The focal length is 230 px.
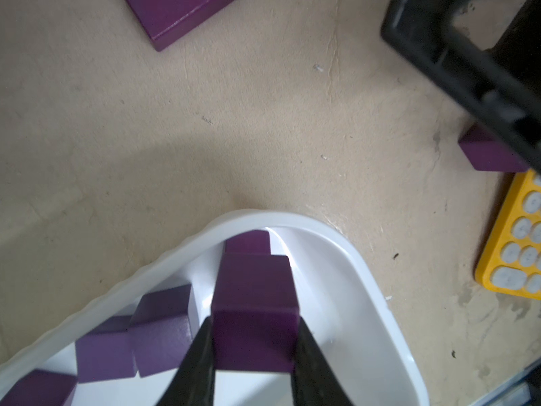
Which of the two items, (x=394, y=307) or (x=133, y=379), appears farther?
(x=394, y=307)

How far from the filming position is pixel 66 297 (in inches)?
5.09

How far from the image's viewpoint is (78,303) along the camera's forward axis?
0.433 feet

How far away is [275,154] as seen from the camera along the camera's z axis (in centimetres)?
14.6

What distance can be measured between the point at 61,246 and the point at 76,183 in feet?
0.12

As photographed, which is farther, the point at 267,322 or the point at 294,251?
the point at 294,251

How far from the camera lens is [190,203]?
0.14 meters

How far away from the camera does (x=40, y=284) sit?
0.409 ft

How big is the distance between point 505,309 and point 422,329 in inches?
3.42

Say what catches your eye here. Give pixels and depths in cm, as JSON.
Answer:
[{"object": "storage bin", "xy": [354, 267], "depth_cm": 9.6}, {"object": "purple cube", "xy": [252, 292], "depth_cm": 8.1}, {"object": "binned purple bricks", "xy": [158, 323], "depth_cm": 11.6}]

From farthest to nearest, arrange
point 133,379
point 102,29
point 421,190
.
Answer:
point 421,190 > point 133,379 > point 102,29

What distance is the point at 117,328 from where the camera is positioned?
0.13m

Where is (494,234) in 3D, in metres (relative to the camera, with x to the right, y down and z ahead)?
(0.176, 0.023, 0.194)

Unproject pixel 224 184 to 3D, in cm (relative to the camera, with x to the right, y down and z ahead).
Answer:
(-3.0, -1.1, 14.1)

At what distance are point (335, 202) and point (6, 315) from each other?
0.21 m

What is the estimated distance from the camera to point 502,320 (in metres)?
0.22

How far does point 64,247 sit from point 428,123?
250 mm

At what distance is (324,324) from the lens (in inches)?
6.84
